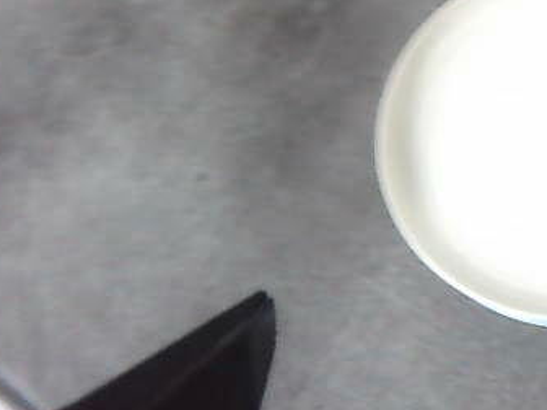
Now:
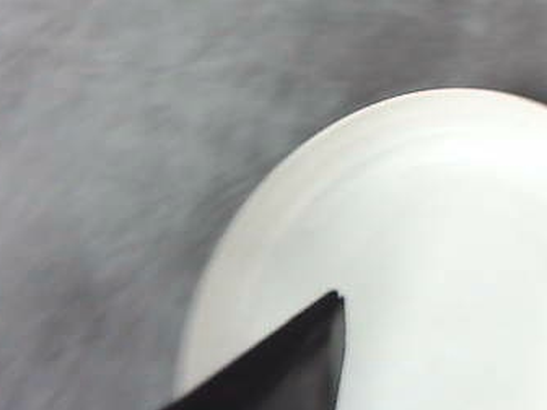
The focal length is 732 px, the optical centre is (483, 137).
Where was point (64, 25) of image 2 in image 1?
out of view
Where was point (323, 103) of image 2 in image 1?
out of view
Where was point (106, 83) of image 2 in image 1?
out of view
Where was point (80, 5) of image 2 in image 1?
out of view
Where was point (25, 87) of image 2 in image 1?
out of view
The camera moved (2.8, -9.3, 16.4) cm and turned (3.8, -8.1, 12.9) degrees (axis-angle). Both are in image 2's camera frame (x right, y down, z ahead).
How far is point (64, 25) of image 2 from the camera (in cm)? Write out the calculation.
Same point in image 1: out of view, so can't triangulate
Depth ≈ 55.2 cm
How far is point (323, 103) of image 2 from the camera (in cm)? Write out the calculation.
Same point in image 1: out of view, so can't triangulate
Depth ≈ 38.6 cm
